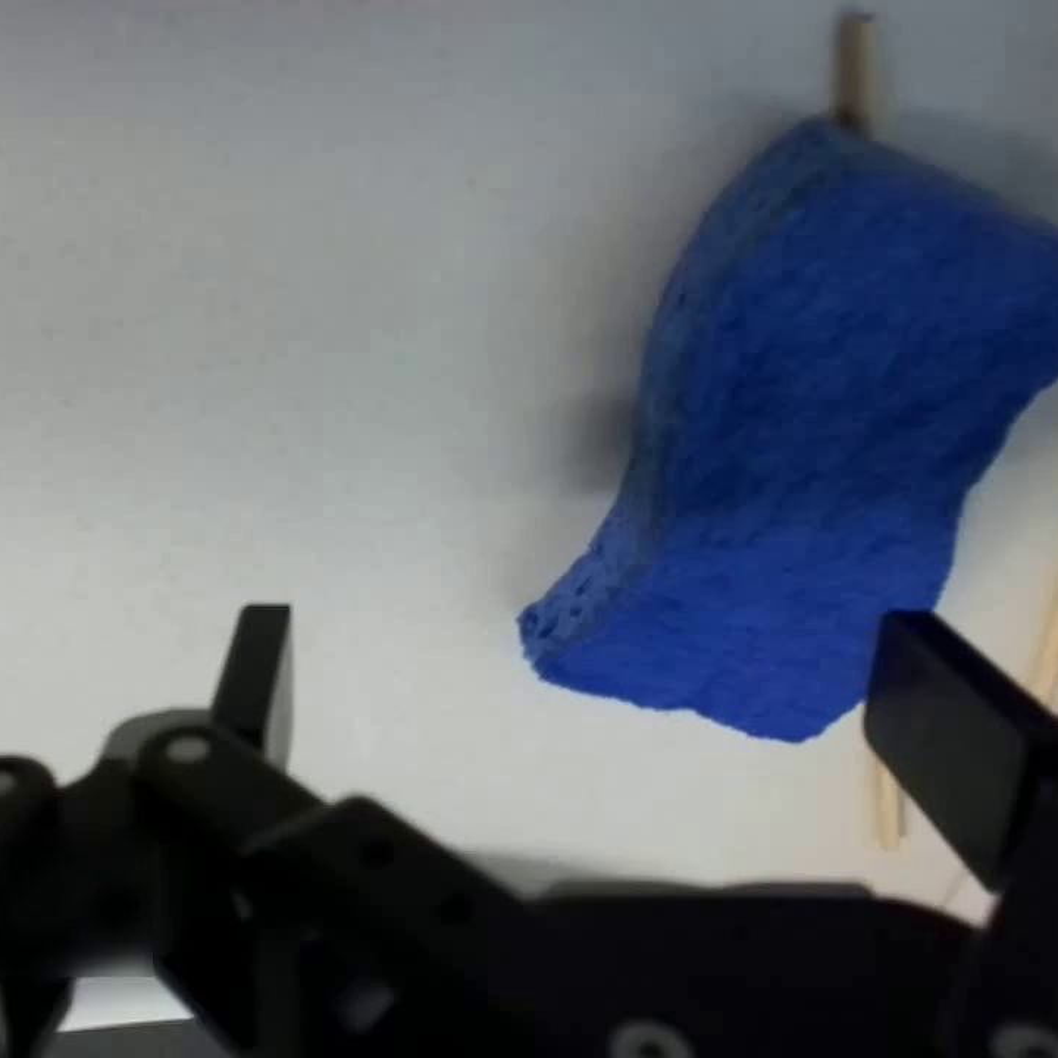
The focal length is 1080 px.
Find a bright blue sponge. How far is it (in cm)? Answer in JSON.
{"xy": [882, 306], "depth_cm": 17.0}
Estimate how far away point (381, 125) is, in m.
0.168
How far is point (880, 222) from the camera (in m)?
0.162
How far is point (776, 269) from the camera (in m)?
0.165
